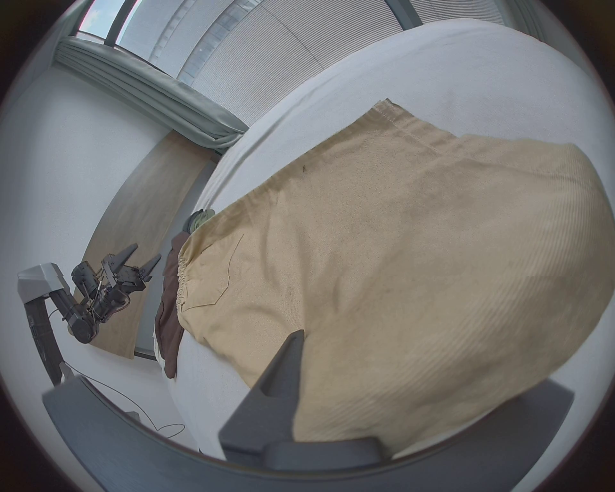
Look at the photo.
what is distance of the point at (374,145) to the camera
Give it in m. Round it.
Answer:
It's 0.17 meters away.
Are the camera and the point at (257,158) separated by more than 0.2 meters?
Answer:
yes
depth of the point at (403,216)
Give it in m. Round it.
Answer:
The point at (403,216) sits about 0.12 meters away.
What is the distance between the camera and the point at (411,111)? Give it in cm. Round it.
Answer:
About 14 centimeters.
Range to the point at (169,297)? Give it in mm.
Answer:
Maybe 378 millimeters.
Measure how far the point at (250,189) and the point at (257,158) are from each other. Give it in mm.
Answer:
~150 millimeters
